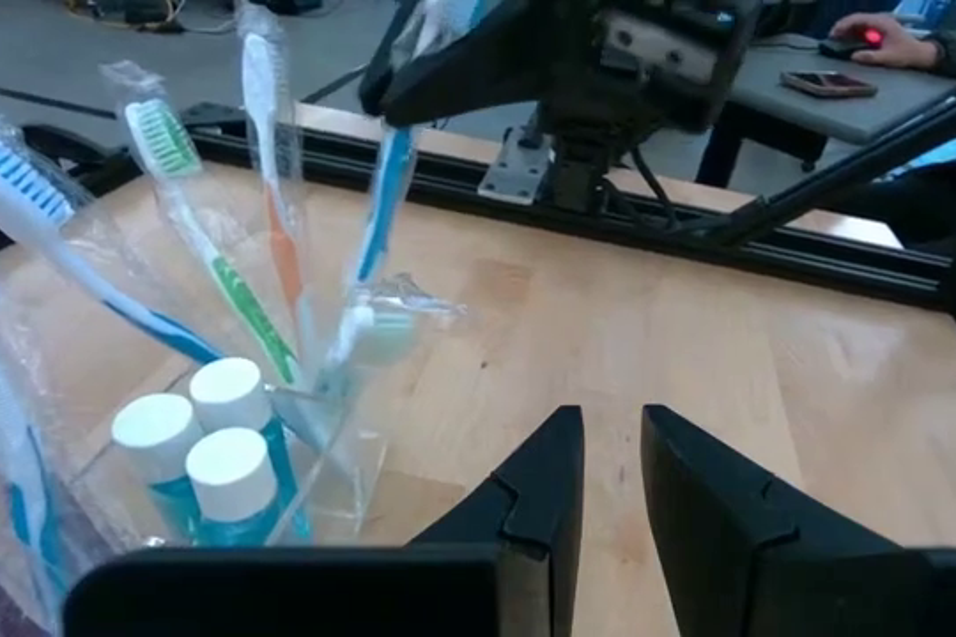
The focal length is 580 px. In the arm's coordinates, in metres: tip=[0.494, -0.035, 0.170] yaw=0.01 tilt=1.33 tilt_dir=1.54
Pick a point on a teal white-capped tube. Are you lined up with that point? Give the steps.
Teal white-capped tube: at (229, 460)
Going straight down, the gripper lands: below the picture
Error right in the picture: about -0.099 m
Error up in the picture: about 0.040 m
Picture right, in the arm's axes = (cos(yaw), sin(yaw)) = (cos(0.01), sin(0.01)) = (1.000, 0.010)
Picture up, in the arm's axes = (-sin(yaw), cos(yaw)) = (-0.010, 1.000)
Move = error right * picture right + error up * picture up = -0.099 * (1.000, 0.010) + 0.040 * (-0.010, 1.000) = (-0.099, 0.039) m
New position = tip + move = (0.494, -0.035) + (-0.099, 0.039) = (0.395, 0.004) m
Length of the move = sqrt((-0.099)^2 + 0.039^2) = 0.106 m
Lined up (within 0.02 m)? 0.106 >= 0.02, so no
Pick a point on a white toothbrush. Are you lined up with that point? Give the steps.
White toothbrush: at (29, 209)
Going straight down, the gripper lands: below the picture
Error right in the picture: about -0.156 m
Error up in the picture: about 0.069 m
Picture right, in the arm's axes = (cos(yaw), sin(yaw)) = (cos(0.01), sin(0.01)) = (1.000, 0.010)
Picture up, in the arm's axes = (-sin(yaw), cos(yaw)) = (-0.010, 1.000)
Move = error right * picture right + error up * picture up = -0.156 * (1.000, 0.010) + 0.069 * (-0.010, 1.000) = (-0.157, 0.067) m
New position = tip + move = (0.494, -0.035) + (-0.157, 0.067) = (0.337, 0.032) m
Length of the move = sqrt((-0.157)^2 + 0.067^2) = 0.171 m
Lined up (within 0.02 m)? 0.171 >= 0.02, so no
